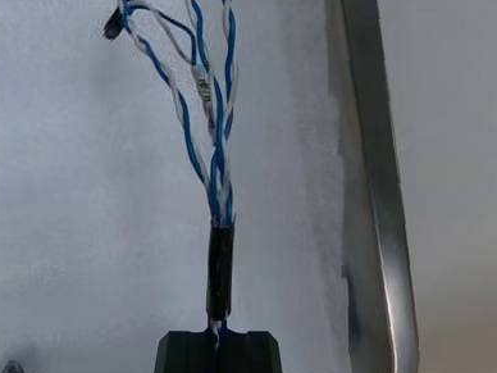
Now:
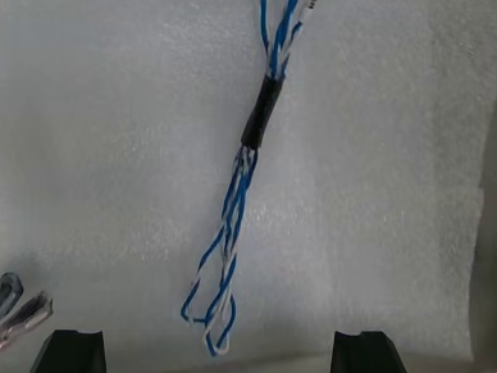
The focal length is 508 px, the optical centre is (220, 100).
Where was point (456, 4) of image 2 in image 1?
[314, 154]
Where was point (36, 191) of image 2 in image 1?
[37, 295]
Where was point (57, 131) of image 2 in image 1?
[53, 251]
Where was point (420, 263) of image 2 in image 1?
[316, 337]
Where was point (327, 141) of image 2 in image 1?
[238, 249]
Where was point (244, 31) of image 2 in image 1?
[177, 179]
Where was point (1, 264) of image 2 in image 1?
[7, 354]
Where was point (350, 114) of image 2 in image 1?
[252, 230]
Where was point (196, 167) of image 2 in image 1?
[149, 272]
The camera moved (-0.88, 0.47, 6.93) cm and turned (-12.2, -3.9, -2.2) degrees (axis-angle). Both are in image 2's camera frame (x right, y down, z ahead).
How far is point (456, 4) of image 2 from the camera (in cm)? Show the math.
In image 1: (314, 154)
Lens distortion: small
Without the rotation = (314, 154) rotated by (12.2, 3.9, 2.2) degrees = (350, 50)
Parallax in x = 350 - 456 = -106 px
Pixels from centre = 350 - 220 = 130 px
Depth = (focal length × move right - pixels from centre × move ahead) / parallax = (508 × (-0.88) - 130 × 6.93) / (-106) = (-447.04 - 900.9) / (-106) = -1347.94 / (-106) = 12.7 cm
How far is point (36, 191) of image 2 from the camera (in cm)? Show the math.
In image 1: (37, 295)
Lens distortion: small
Without the rotation = (37, 295) rotated by (12.2, 3.9, 2.2) degrees = (79, 170)
Parallax in x = 79 - 36 = 43 px
Pixels from centre = 79 - 220 = -141 px
Depth = (focal length × move right - pixels from centre × move ahead) / parallax = (508 × (-0.88) - (-141) × 6.93) / 43 = (-447.04 - (-977.13)) / 43 = 530.09 / 43 = 12.3 cm
